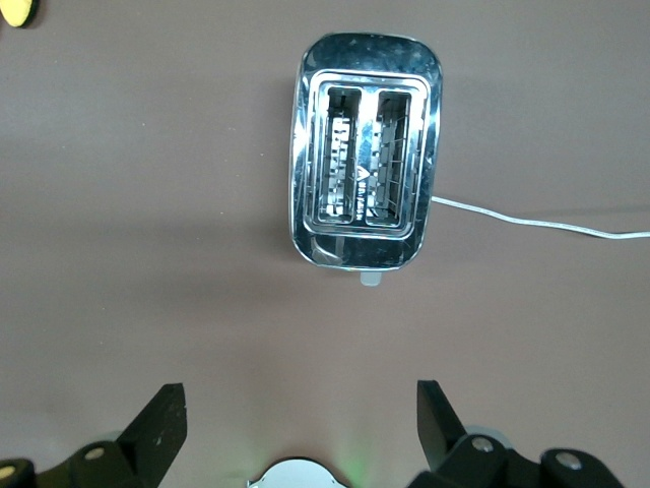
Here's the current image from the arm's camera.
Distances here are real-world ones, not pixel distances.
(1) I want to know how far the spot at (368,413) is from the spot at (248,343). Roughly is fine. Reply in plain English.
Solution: It's about 24 centimetres.
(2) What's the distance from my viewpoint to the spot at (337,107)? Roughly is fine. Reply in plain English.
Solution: 48 centimetres.
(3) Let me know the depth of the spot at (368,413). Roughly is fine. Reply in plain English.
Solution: Roughly 68 centimetres.
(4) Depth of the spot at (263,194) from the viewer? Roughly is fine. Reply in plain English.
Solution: The depth is 60 centimetres.
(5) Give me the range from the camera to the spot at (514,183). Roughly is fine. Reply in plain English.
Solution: Depth: 59 centimetres.
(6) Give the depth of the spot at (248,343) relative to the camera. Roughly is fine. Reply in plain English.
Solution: 65 centimetres, roughly.
